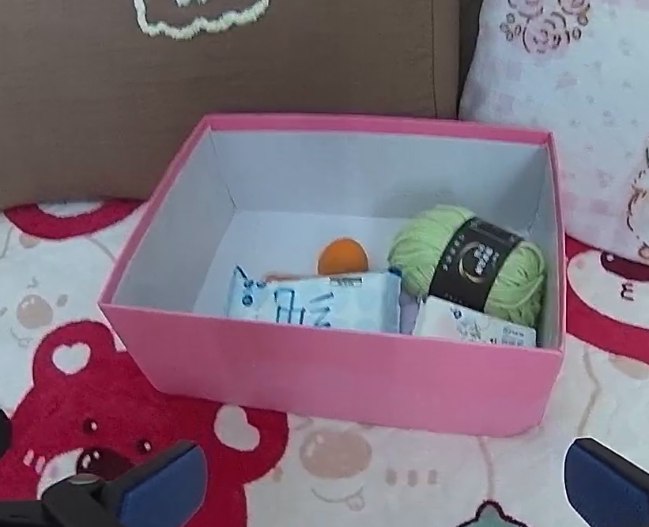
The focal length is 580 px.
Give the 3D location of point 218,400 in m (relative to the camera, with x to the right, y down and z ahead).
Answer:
(-0.077, 0.097, 0.409)

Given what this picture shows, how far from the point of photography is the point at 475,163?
1.459ft

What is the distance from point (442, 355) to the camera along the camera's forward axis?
30.5cm

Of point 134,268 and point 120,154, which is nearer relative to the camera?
point 134,268

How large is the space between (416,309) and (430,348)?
0.11 m

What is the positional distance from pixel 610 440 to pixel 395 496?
5.83 inches

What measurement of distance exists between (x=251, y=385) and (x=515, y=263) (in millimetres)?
190

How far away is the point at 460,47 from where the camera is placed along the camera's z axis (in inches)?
18.19

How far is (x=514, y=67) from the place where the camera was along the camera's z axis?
411 millimetres

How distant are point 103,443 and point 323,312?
0.620ft

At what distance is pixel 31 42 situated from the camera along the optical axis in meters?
0.51

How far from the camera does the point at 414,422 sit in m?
0.37

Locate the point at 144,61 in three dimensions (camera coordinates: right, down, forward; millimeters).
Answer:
(-160, -178, 479)

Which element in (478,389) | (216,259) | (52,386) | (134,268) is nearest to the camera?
(478,389)

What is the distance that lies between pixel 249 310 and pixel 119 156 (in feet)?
0.80

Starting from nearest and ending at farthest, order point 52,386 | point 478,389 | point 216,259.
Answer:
1. point 478,389
2. point 52,386
3. point 216,259

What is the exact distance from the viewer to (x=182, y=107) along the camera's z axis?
48.6cm

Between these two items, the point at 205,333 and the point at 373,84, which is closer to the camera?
the point at 205,333

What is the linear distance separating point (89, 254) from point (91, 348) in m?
0.12

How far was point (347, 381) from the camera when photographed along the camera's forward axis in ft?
1.14

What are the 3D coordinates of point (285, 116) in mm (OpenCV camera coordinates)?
(-32, -117, 457)

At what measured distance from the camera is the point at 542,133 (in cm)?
41.0

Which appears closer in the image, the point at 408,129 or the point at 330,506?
the point at 330,506
